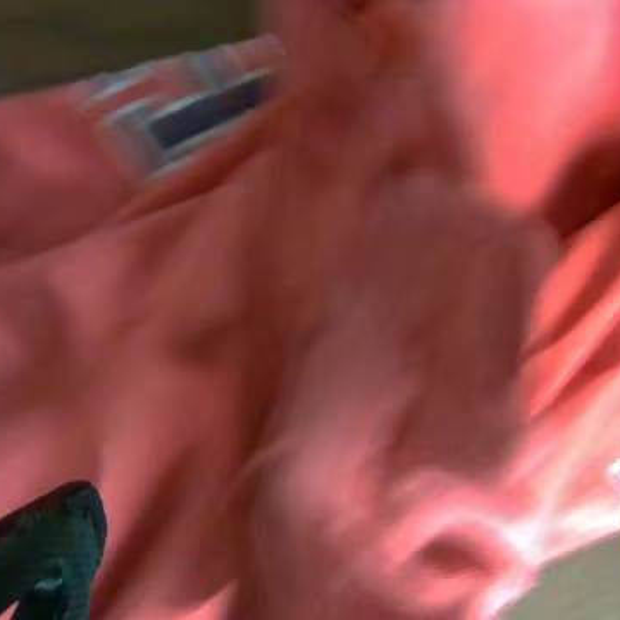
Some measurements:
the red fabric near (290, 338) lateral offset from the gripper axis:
0.02 metres to the left.
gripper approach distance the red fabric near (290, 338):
0.06 metres.
